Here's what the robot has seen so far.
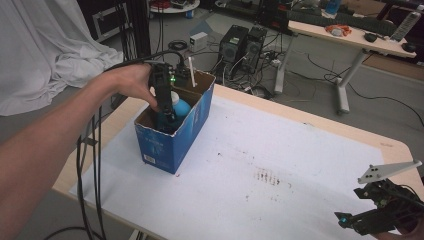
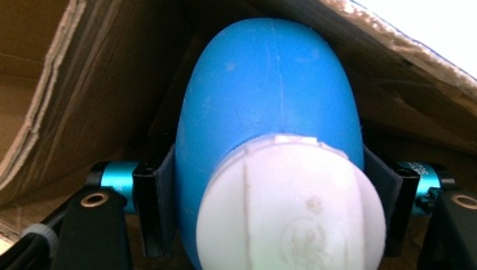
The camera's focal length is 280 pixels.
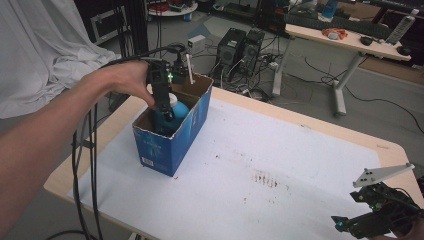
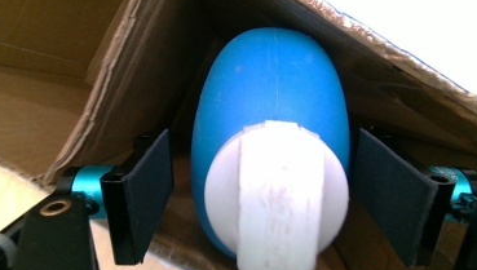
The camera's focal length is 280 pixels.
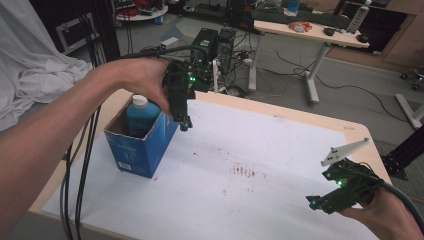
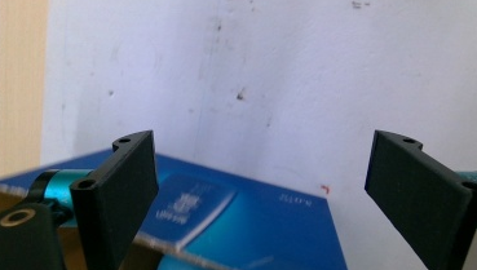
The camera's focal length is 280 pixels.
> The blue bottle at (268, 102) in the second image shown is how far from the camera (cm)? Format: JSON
{"value_cm": 6.7}
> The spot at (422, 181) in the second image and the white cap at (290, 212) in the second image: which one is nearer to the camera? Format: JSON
{"value": "white cap at (290, 212) in the second image"}
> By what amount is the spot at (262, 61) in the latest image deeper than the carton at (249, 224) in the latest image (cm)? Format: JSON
{"value_cm": 8.8}
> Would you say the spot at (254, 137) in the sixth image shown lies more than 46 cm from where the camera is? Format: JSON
{"value": false}
